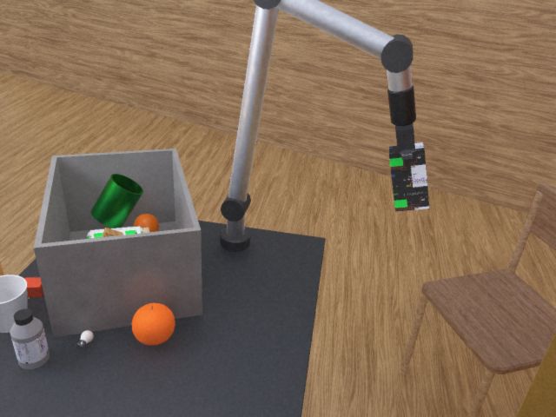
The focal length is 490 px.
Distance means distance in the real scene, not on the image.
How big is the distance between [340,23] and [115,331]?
769 millimetres

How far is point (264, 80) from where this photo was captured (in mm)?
1076

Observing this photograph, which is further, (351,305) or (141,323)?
(351,305)

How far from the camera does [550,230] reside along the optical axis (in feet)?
5.74

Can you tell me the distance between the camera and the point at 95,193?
1.28m

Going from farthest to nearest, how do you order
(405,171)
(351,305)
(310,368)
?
(351,305)
(310,368)
(405,171)

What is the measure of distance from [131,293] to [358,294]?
1.67 metres

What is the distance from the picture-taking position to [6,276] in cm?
101.9

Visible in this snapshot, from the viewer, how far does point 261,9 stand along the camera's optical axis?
0.99 meters

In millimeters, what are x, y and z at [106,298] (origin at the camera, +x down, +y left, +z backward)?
(179, 342, -986)

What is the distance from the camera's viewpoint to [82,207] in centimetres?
129.1

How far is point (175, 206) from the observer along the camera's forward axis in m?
1.33

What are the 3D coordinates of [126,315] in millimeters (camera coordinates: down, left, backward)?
(222, 313, -1022)

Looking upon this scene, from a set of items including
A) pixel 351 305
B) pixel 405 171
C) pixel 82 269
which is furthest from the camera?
pixel 351 305

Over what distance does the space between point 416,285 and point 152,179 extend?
1.73m

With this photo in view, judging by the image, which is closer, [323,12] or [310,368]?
[323,12]

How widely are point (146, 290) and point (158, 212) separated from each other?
0.40m

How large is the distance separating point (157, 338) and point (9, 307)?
296mm

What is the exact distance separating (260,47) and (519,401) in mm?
1772

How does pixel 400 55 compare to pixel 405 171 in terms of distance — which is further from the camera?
pixel 405 171

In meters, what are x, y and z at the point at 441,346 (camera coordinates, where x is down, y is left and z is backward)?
(0.618, -0.734, -2.220)

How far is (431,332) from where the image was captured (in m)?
2.29

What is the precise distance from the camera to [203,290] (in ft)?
3.77
